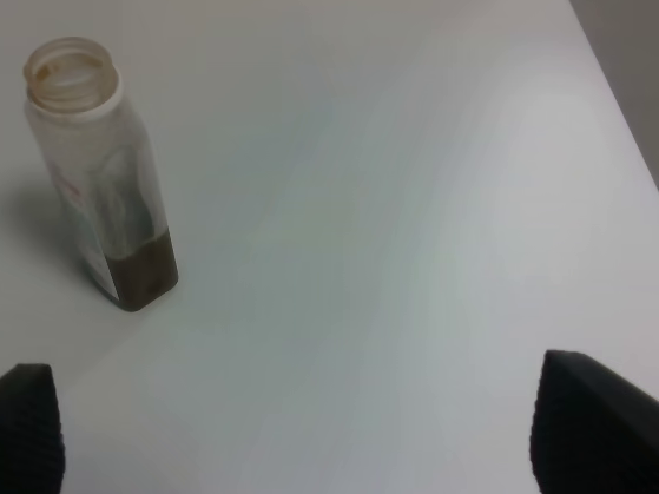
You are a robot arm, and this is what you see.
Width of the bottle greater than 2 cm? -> Yes.
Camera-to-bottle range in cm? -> Approximately 33.3 cm.
